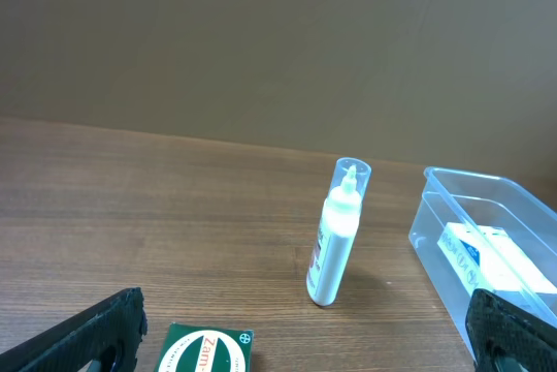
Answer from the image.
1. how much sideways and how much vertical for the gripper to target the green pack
Jog 7.1cm to the left and 12.8cm down.
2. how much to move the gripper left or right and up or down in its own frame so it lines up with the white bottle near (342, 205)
You'd move 2.9cm to the right and 6.2cm down.
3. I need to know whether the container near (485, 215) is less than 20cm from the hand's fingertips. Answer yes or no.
no
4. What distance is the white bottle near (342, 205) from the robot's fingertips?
18.3cm.
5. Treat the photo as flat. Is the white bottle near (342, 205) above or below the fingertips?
The white bottle near (342, 205) appears above the fingertips in the photo.
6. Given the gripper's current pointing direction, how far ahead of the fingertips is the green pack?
8.4cm forward.
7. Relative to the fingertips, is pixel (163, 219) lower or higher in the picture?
Pixel (163, 219) is higher in the picture.
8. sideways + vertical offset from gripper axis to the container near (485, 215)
Move the gripper 22.4cm to the right and 14.6cm down.
